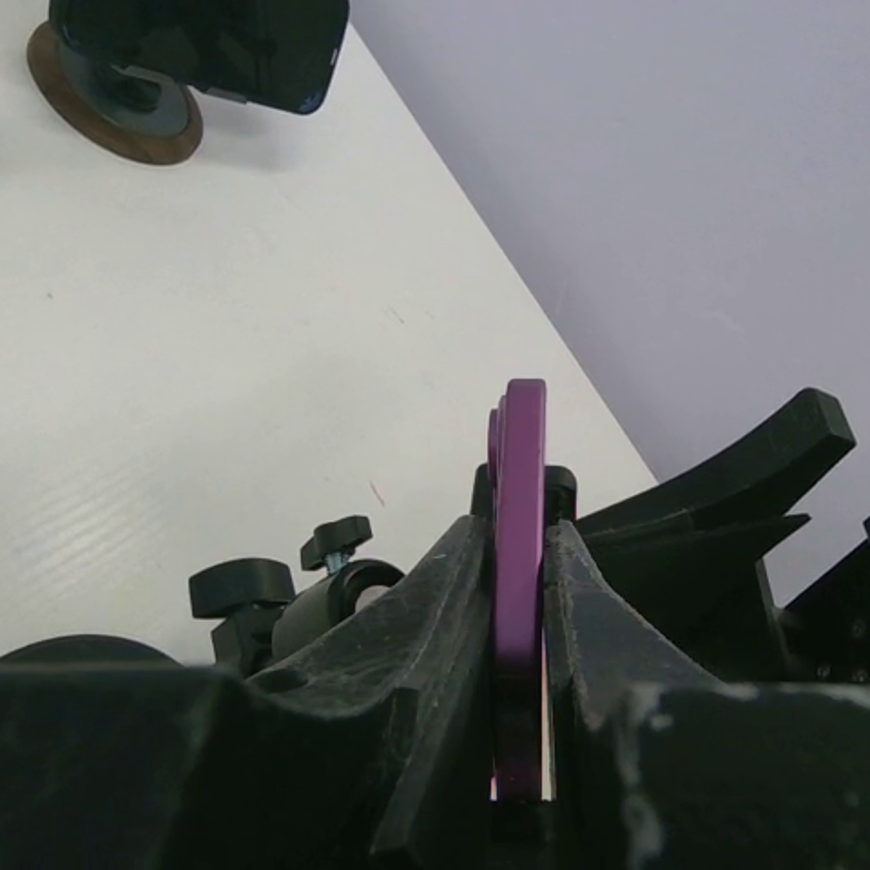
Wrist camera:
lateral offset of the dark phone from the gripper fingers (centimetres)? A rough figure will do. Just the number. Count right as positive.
-16
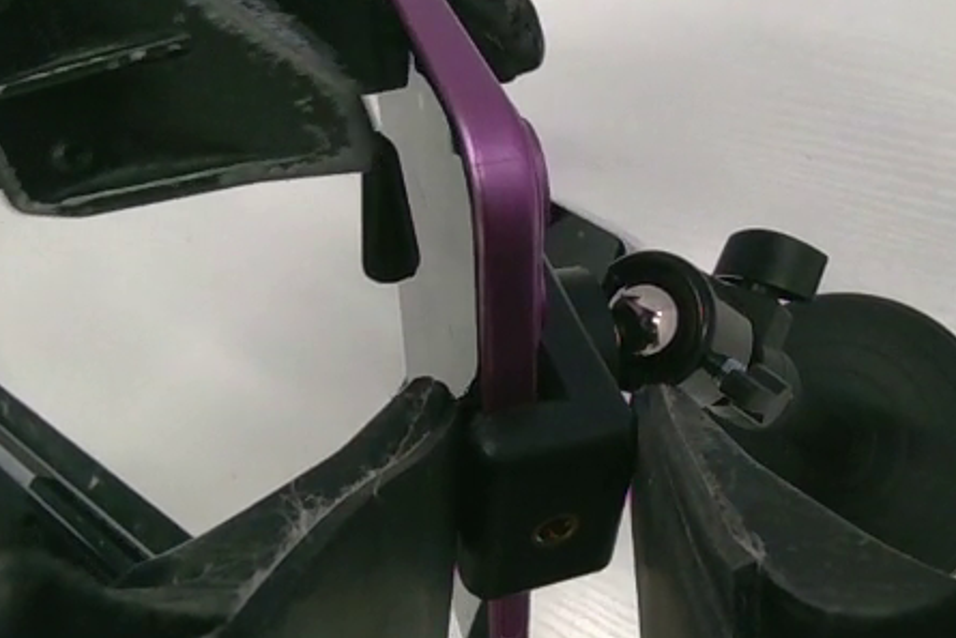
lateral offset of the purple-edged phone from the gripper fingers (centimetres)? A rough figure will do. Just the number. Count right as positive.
-1
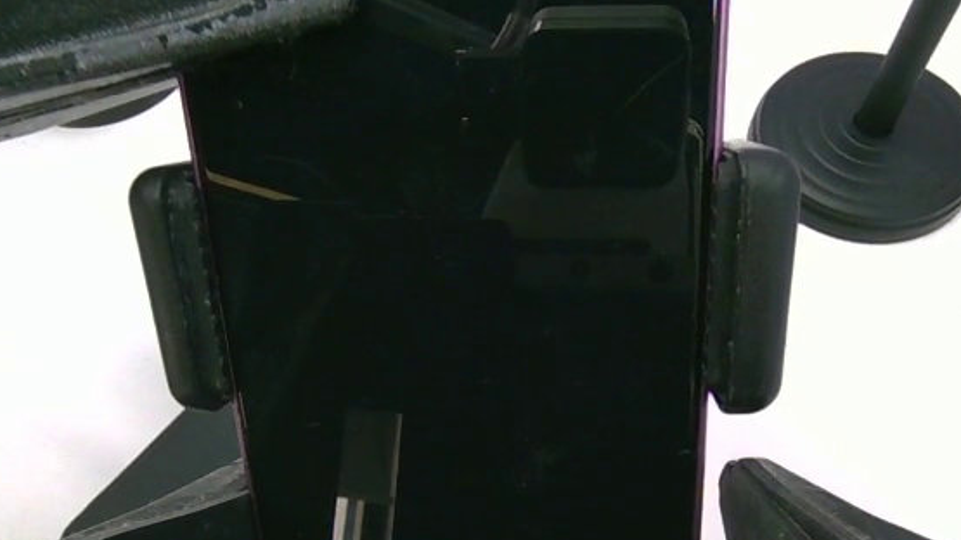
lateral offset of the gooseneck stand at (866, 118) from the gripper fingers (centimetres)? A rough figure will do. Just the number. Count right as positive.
17
